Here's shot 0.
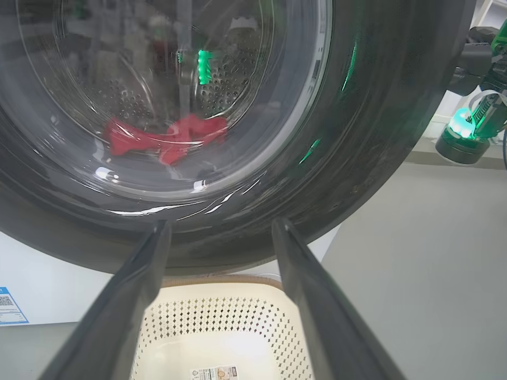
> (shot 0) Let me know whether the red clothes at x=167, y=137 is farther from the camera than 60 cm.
No
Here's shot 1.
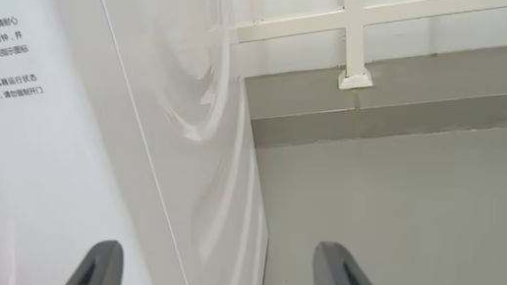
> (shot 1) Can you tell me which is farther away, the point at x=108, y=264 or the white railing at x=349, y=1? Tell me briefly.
The white railing at x=349, y=1 is further.
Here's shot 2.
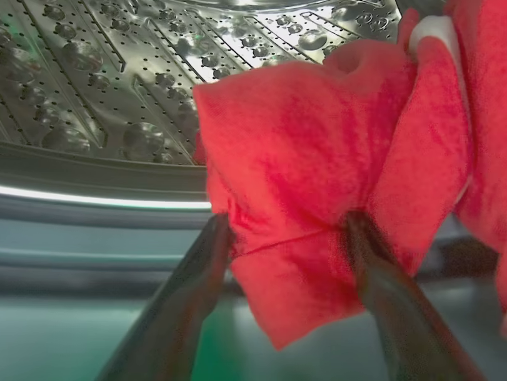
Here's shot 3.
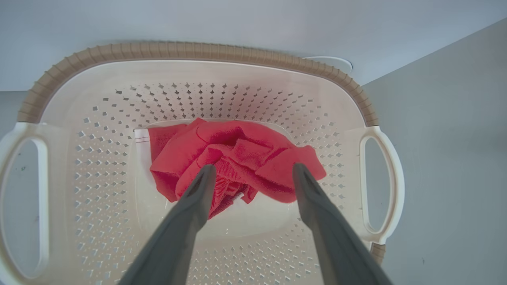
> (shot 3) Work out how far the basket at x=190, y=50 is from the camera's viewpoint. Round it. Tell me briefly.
Depth: 14 cm.
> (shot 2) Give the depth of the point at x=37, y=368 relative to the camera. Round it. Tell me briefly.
Estimated at 10 cm.
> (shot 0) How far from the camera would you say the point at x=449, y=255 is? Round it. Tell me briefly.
Depth: 82 cm.
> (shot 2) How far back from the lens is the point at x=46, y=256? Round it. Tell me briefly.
12 cm, roughly.
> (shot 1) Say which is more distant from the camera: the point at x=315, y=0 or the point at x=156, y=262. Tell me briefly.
That's the point at x=315, y=0.
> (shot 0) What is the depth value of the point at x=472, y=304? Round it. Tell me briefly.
Roughly 67 cm from the viewpoint.
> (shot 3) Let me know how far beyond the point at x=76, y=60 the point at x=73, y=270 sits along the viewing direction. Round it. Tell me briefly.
Something like 3 cm.
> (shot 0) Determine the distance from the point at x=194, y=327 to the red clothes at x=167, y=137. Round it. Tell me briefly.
That's roughly 33 cm.
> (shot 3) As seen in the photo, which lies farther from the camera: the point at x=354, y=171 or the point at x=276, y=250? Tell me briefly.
The point at x=276, y=250 lies farther out.
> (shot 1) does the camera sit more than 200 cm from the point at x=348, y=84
No
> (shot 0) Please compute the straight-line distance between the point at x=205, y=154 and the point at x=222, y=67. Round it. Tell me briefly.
That's roughly 11 cm.
